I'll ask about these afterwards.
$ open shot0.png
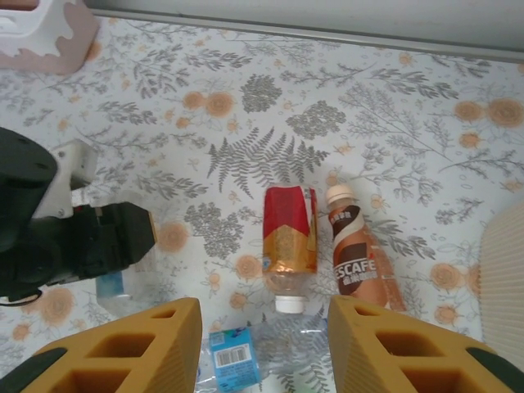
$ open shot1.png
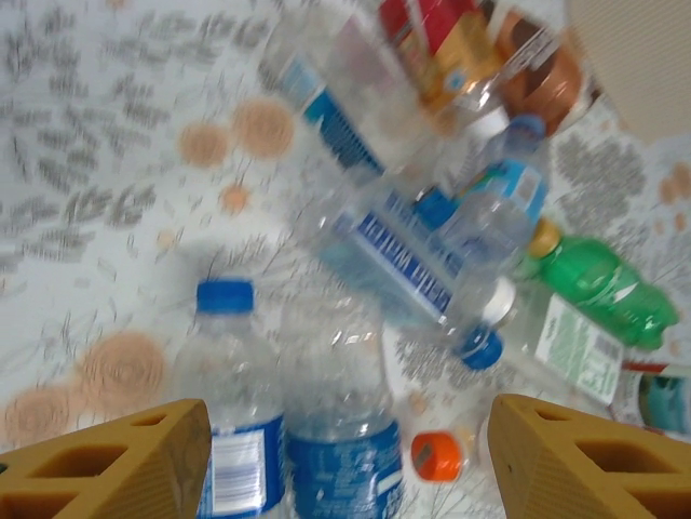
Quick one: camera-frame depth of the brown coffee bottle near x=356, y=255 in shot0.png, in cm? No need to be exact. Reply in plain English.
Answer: 31 centimeters.
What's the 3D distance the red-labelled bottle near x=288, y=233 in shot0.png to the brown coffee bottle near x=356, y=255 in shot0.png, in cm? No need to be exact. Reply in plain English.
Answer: 7 centimeters or so.
